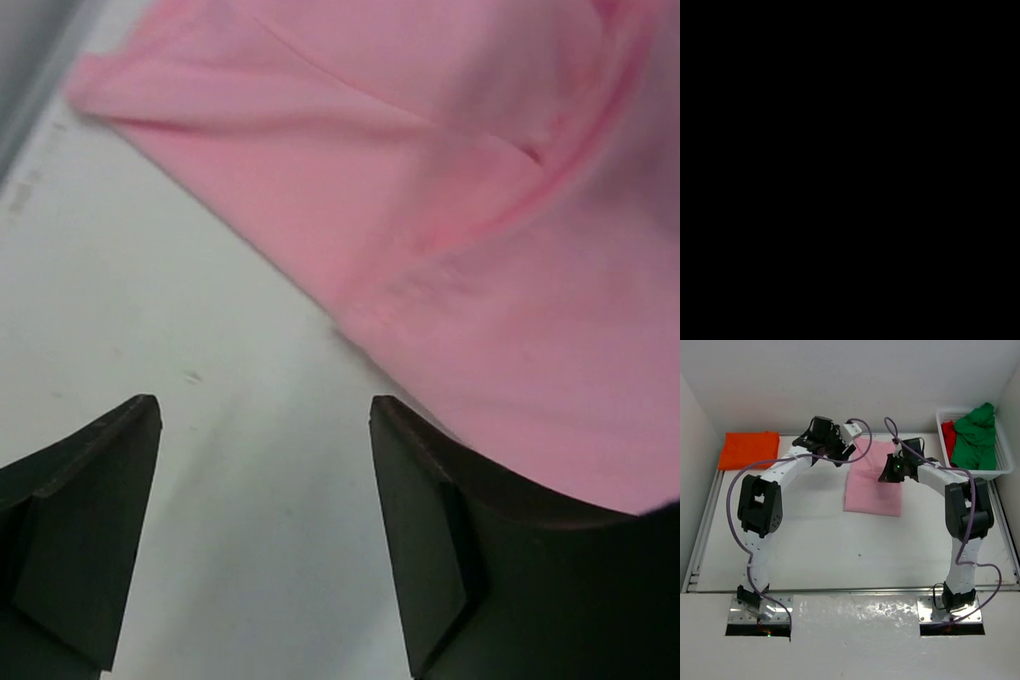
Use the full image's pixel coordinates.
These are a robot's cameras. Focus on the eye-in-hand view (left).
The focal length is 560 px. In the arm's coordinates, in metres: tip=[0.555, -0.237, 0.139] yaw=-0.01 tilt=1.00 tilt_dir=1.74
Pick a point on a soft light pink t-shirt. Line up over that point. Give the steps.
Soft light pink t-shirt: at (508, 213)
Going straight down, the gripper lands at: (340, 402)
Offset right in the picture ≈ 0.078 m
Offset up in the picture ≈ 0.085 m
Picture right, in the arm's axes = (cos(yaw), sin(yaw)) = (cos(-0.01), sin(-0.01)) = (1.000, -0.010)
Picture up, in the arm's axes = (-sin(yaw), cos(yaw)) = (0.010, 1.000)
Move = offset right · picture right + offset up · picture up = 0.078 · (1.000, -0.010) + 0.085 · (0.010, 1.000) = (0.079, 0.084) m
New position = tip + move = (0.555, -0.237) + (0.079, 0.084) = (0.634, -0.153) m
Length of the move = √(0.079² + 0.084²) = 0.115 m
Lined up to begin with (within 0.02 m)? 0.115 ≥ 0.02, so no
